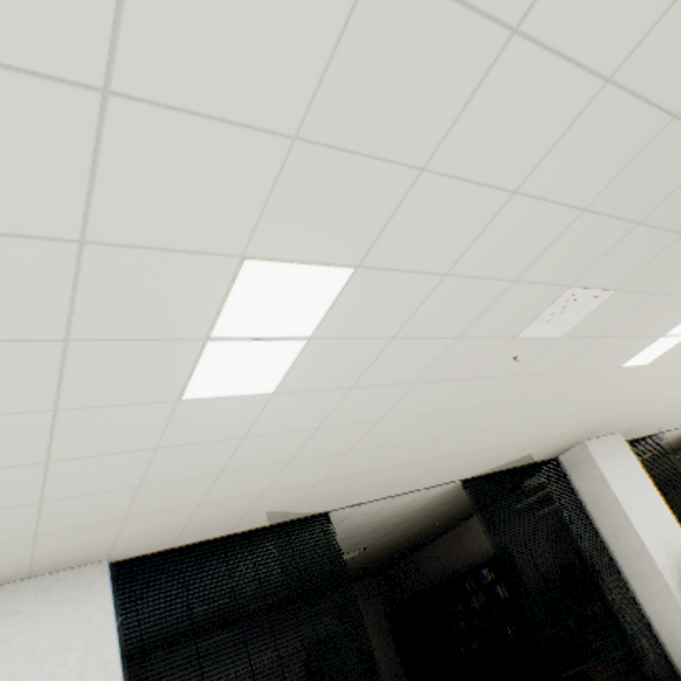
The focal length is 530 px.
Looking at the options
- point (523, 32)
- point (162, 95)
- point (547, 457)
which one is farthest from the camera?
point (547, 457)

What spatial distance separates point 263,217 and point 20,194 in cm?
67

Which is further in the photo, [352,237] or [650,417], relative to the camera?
[650,417]

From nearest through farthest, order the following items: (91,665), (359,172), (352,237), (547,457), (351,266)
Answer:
(359,172), (352,237), (351,266), (91,665), (547,457)

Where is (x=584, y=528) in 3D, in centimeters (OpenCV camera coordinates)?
(333, 256, 691)

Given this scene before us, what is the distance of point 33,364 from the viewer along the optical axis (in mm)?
2054

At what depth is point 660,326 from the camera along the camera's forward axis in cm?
418

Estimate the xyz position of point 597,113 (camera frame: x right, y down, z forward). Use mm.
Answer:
(952, -836, 1891)

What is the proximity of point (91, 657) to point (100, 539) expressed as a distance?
0.84 m

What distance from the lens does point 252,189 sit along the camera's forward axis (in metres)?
1.69

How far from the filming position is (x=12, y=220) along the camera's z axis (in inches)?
60.2

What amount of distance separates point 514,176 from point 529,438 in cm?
452

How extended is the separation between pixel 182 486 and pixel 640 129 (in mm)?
3228

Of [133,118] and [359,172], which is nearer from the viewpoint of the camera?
[133,118]

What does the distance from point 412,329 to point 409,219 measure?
87 centimetres

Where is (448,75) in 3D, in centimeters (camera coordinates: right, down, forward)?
(33, -79, 156)

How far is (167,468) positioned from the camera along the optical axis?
3.22 metres

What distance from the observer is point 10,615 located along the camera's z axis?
12.5ft

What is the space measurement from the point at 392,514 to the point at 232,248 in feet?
18.4

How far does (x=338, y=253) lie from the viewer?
2.08 metres

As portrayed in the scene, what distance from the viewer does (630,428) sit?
25.5 feet

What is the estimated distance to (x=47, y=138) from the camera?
1.37 m

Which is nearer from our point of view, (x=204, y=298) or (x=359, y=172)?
(x=359, y=172)
